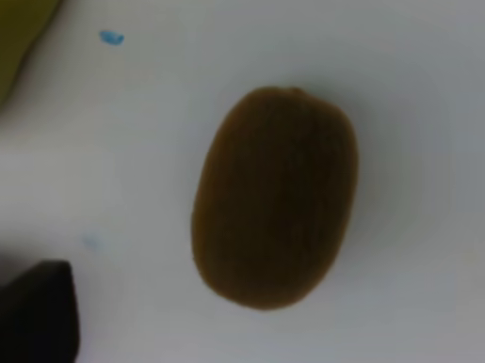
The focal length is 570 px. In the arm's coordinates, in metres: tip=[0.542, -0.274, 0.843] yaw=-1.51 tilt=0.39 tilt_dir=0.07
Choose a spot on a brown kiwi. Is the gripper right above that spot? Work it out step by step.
Brown kiwi: at (276, 191)
Where the gripper would land: (287, 232)
Gap right in the image: about -0.004 m
Gap up in the image: about 0.014 m
Image right, in the arm's axes = (cos(yaw), sin(yaw)) = (cos(-1.51), sin(-1.51)) = (0.061, -0.998)
Image up, in the arm's axes = (-sin(yaw), cos(yaw)) = (0.998, 0.061)
Move = gap right * image right + gap up * image up = -0.004 * (0.061, -0.998) + 0.014 * (0.998, 0.061) = (0.014, 0.005) m
Target = tip + move = (0.542, -0.274) + (0.014, 0.005) = (0.556, -0.269) m
Length of the move = sqrt(0.014^2 + 0.005^2) = 0.015 m
Lined up (within 0.02 m)? 0.015 < 0.02, so yes
